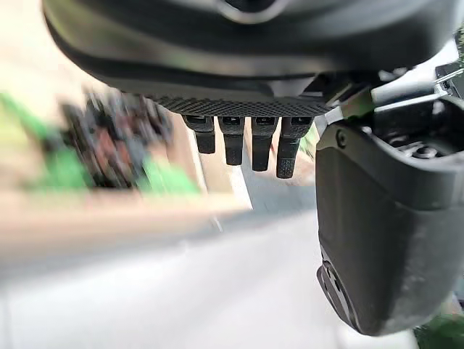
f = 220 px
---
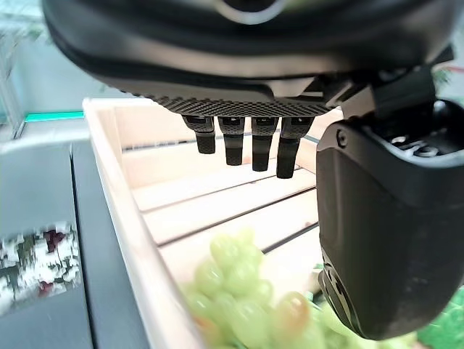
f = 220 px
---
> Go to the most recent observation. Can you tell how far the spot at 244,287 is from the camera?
approx. 15.5 cm
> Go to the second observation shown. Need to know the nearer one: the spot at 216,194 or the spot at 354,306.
the spot at 354,306
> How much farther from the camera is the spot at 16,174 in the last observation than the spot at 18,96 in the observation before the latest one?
10.5 cm
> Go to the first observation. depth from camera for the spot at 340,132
approx. 6.4 cm
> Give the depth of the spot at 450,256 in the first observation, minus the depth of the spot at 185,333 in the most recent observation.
-2.5 cm
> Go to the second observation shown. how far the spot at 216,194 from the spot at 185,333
approx. 29.4 cm
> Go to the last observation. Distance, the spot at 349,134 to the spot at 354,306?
approx. 5.8 cm
